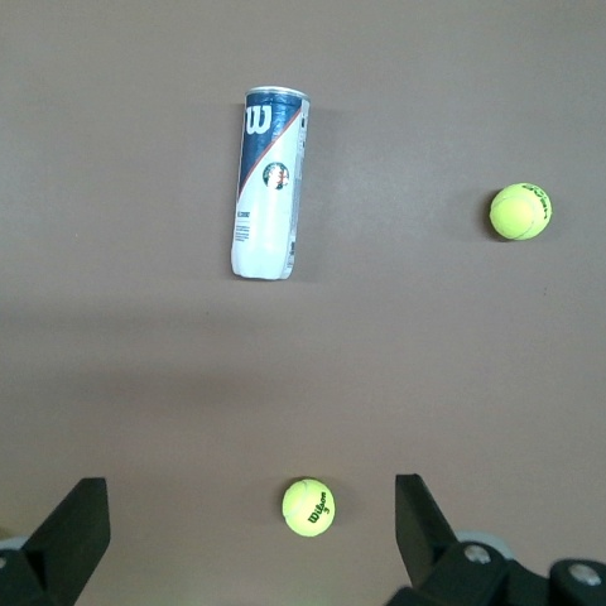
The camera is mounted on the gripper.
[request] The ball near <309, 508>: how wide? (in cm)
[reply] roughly 6.8 cm
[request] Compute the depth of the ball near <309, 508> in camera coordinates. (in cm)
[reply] roughly 60.7 cm
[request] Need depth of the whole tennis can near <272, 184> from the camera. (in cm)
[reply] roughly 54.3 cm
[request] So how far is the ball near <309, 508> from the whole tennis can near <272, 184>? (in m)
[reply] roughly 0.395 m
